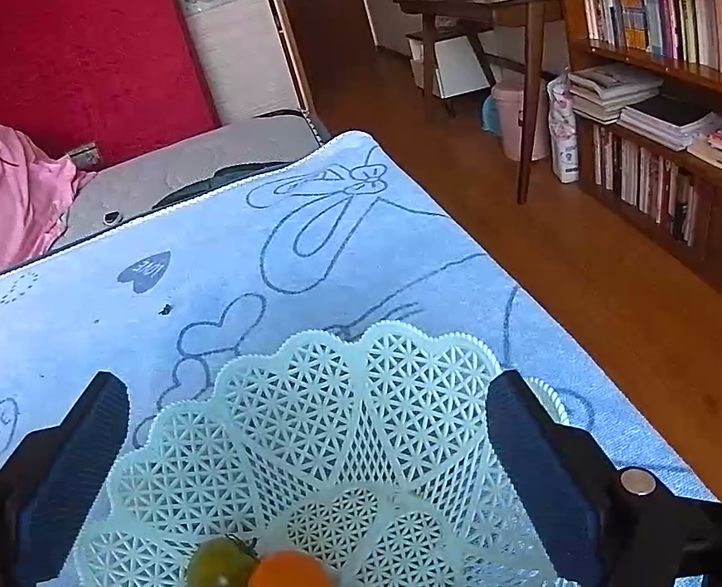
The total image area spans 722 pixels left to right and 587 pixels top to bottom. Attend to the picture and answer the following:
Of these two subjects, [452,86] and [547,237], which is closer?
[547,237]

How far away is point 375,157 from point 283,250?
0.194 meters

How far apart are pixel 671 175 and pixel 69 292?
1582 millimetres

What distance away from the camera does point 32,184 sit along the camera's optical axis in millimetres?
1730

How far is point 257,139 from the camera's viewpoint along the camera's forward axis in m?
1.964

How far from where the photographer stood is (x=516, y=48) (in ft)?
7.736

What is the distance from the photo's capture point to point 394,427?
240mm

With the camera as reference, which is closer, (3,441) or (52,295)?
(3,441)

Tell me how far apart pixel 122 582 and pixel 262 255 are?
314mm

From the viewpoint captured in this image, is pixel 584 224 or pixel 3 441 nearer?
pixel 3 441

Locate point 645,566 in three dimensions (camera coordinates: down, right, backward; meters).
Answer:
(0.040, 0.042, -0.058)

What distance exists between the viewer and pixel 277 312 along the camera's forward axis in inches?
15.10

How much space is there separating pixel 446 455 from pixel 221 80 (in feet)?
10.990

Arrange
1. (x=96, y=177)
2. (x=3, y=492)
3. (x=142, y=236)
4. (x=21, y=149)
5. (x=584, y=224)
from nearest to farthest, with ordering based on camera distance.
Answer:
(x=3, y=492) < (x=142, y=236) < (x=584, y=224) < (x=21, y=149) < (x=96, y=177)

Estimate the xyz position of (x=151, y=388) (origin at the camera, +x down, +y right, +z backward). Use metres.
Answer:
(0.071, -0.149, -0.343)

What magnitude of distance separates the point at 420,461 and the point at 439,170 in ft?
7.024

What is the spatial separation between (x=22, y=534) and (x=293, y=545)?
0.182m

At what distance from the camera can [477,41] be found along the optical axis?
8.457 ft

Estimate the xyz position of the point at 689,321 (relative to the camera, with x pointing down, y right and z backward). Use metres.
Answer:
(0.096, 0.888, -1.171)

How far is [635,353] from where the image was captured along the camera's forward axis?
45.32 inches

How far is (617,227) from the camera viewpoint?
1.588 meters

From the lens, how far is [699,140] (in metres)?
1.171

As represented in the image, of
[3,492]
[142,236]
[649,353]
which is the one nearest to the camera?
[3,492]
